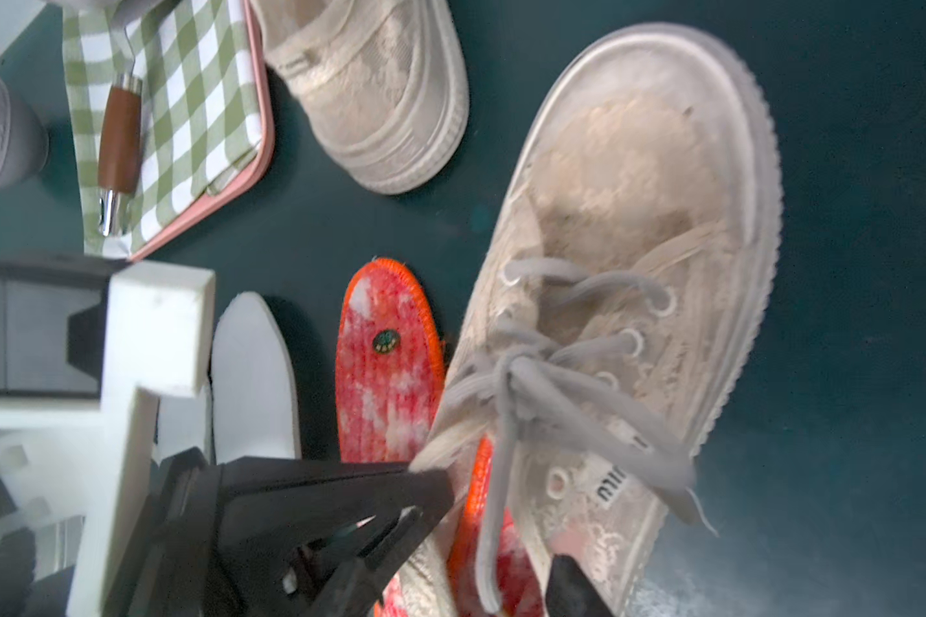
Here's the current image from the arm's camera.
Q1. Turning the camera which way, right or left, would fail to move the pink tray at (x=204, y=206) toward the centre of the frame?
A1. Right

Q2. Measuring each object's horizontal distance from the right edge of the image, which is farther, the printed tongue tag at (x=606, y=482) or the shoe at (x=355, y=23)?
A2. The shoe

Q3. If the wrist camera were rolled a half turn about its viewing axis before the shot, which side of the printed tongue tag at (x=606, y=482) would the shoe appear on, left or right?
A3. Right

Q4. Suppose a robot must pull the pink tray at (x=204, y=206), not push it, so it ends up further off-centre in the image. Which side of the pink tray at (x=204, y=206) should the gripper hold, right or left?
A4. Left

